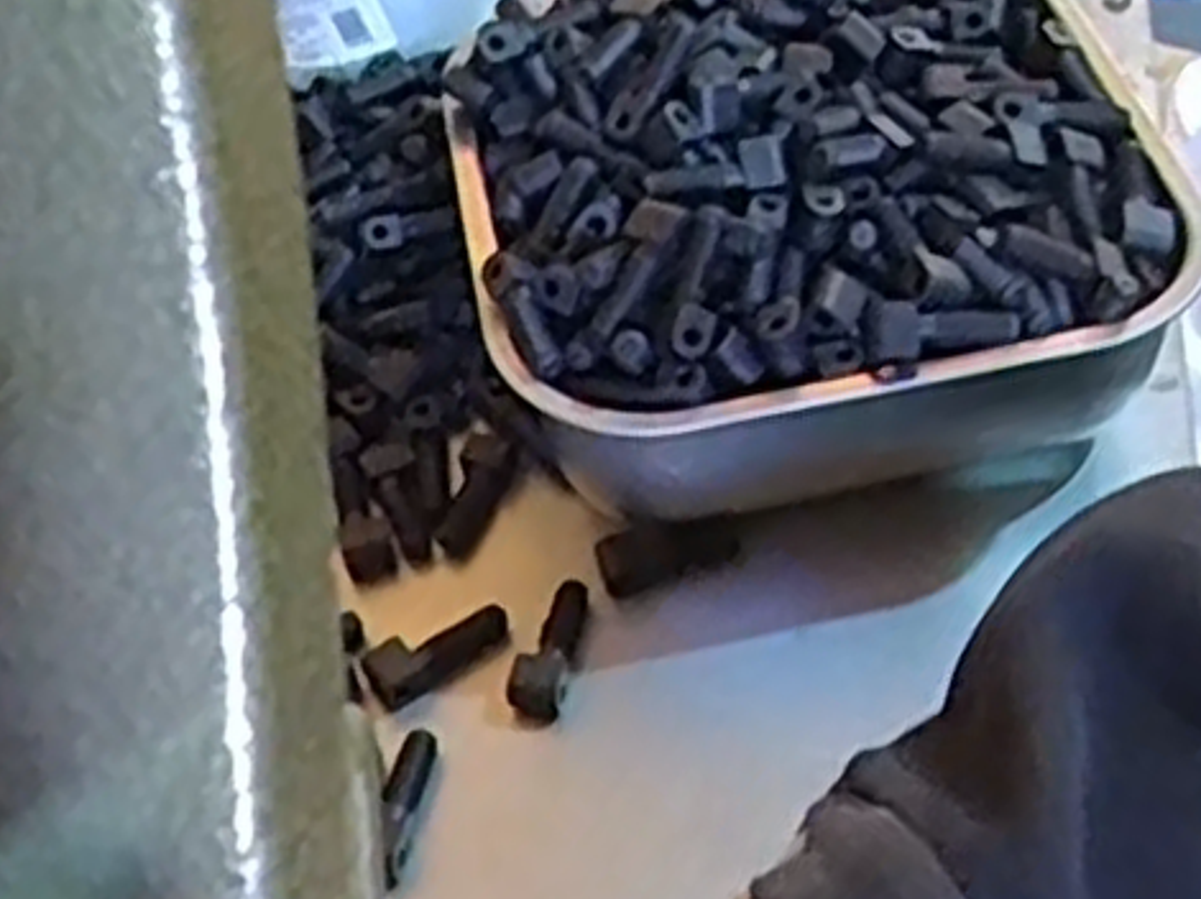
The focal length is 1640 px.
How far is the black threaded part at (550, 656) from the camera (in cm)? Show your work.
Edges: (574, 579), (523, 725)
Actual size ≈ 3.8 cm
Apparent size = sqrt((574 - 523)^2 + (725 - 579)^2) = 155 px
Depth = focal length * actual size / apparent size = 1640 * 3.8 / 155 = 40.2 cm
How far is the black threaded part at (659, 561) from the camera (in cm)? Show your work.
Edges: (599, 574), (734, 526)
Actual size ≈ 3.7 cm
Apparent size = sqrt((734 - 599)^2 + (574 - 526)^2) = 143 px
Depth = focal length * actual size / apparent size = 1640 * 3.7 / 143 = 42.4 cm
